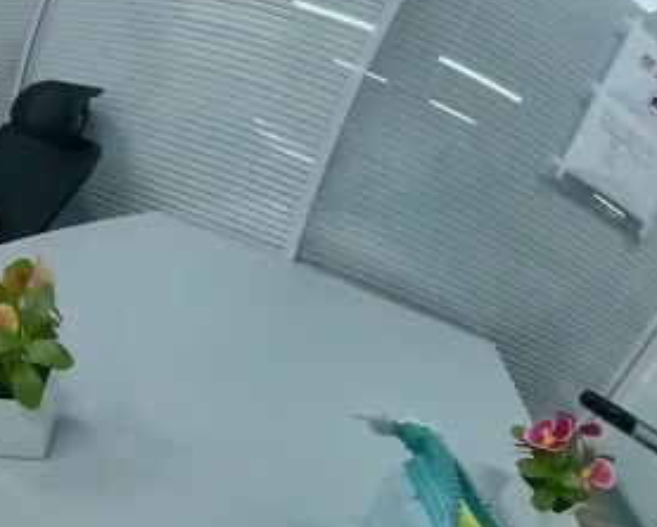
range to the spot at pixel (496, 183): 34.1 inches
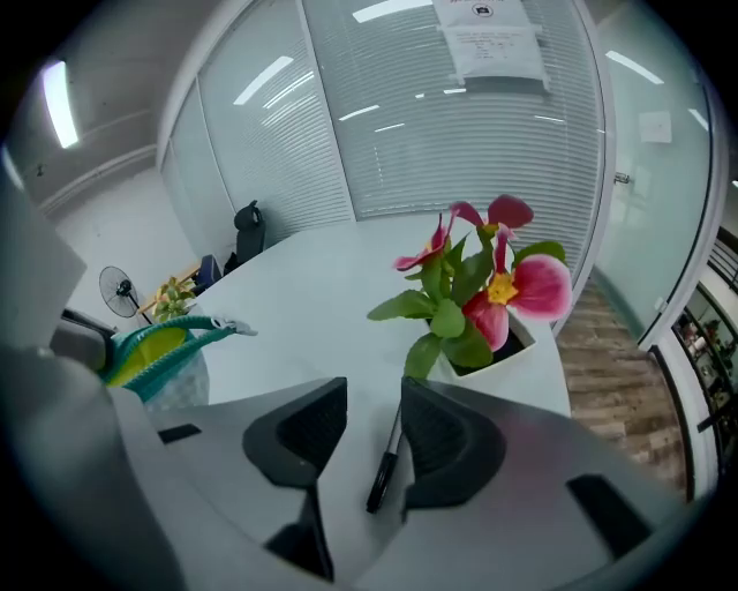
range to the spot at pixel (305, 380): 7.2 inches
